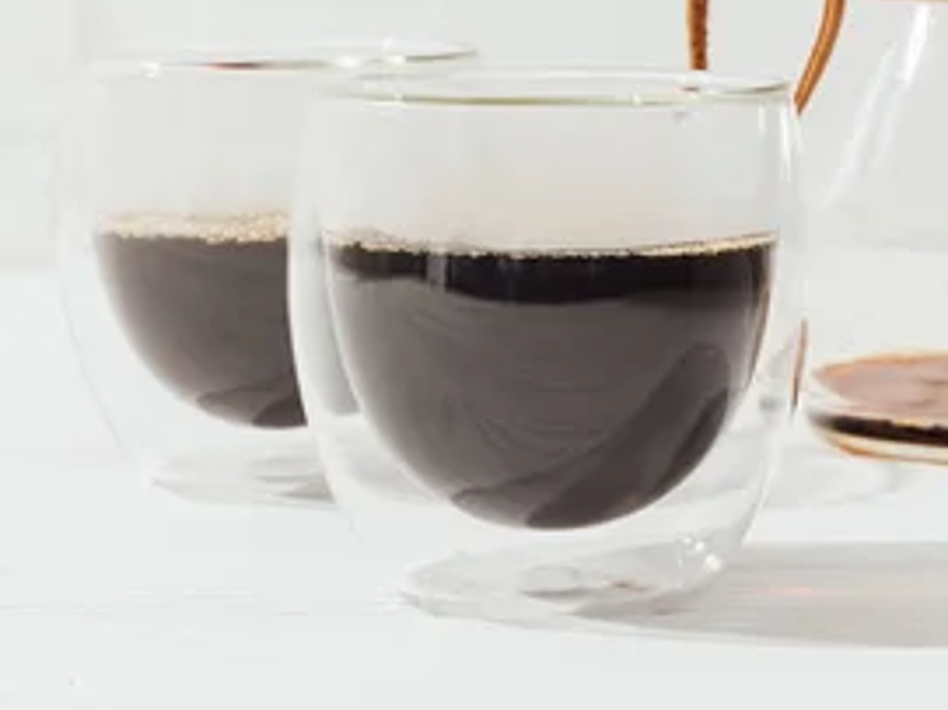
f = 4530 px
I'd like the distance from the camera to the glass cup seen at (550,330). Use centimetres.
Around 79.2 cm.
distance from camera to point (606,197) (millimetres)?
Around 794 mm.
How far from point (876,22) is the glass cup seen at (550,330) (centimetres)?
Around 17.1 cm.
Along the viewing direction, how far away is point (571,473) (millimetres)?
Around 801 mm.
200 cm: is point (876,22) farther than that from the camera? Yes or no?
No.
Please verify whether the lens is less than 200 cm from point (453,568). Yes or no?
Yes.
